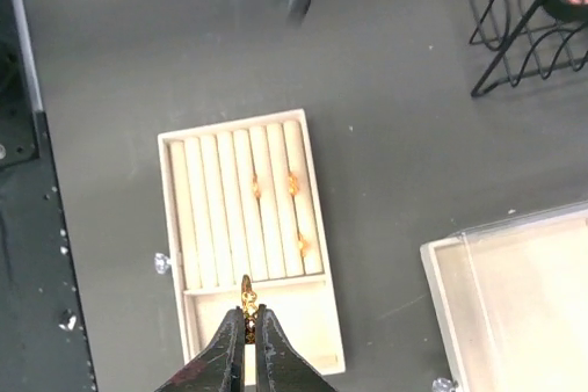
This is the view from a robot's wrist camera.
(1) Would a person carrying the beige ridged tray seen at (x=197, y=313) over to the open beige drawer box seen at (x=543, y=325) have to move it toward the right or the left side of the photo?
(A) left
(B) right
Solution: B
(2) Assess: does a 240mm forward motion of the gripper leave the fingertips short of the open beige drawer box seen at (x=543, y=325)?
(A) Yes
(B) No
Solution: B
